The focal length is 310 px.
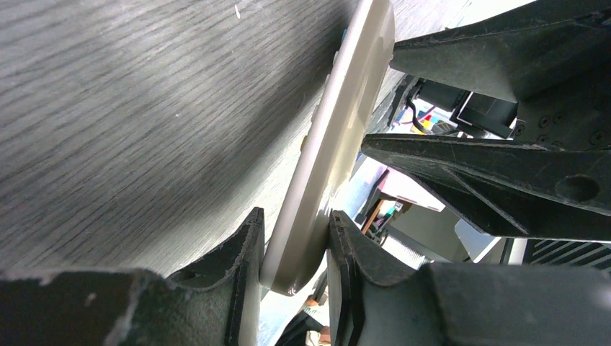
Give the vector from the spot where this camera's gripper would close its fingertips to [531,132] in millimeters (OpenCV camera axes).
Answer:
(116, -39, 4)

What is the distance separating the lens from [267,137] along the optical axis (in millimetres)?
143

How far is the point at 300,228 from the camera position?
0.370ft

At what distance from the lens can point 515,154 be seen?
0.356 feet

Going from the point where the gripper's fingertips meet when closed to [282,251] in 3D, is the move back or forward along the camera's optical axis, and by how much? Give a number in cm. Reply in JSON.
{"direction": "back", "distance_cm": 3.8}

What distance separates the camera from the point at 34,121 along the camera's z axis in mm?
57

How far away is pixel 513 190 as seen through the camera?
13.2 cm

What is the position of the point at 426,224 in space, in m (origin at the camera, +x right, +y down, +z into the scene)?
(1.316, 0.554, 3.380)

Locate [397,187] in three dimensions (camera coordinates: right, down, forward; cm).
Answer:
(26.5, 3.8, 89.6)

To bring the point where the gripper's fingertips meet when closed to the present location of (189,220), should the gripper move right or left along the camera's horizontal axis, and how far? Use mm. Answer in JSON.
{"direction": "left", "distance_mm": 42}

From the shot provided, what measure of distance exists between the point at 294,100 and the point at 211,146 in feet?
0.177

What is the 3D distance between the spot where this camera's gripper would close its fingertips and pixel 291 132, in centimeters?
4.4

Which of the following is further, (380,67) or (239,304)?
(380,67)

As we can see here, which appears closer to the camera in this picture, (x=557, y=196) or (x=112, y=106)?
(x=112, y=106)

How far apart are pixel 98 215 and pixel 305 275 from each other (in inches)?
2.85

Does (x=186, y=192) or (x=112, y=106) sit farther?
(x=186, y=192)

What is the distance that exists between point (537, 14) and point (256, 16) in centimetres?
10.9

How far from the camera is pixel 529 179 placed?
0.340ft

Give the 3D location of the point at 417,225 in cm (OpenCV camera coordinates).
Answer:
(122.3, 56.2, 338.4)

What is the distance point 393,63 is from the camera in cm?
16.0

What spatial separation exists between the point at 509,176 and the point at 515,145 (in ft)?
0.039

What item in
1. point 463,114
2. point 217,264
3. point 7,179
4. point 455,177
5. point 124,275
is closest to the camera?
point 124,275

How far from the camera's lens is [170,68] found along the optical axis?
0.252ft

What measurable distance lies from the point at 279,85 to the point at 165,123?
56mm

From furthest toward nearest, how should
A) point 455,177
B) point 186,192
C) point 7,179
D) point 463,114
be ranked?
1. point 463,114
2. point 455,177
3. point 186,192
4. point 7,179

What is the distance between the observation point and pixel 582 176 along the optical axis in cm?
9.5

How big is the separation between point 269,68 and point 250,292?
80mm
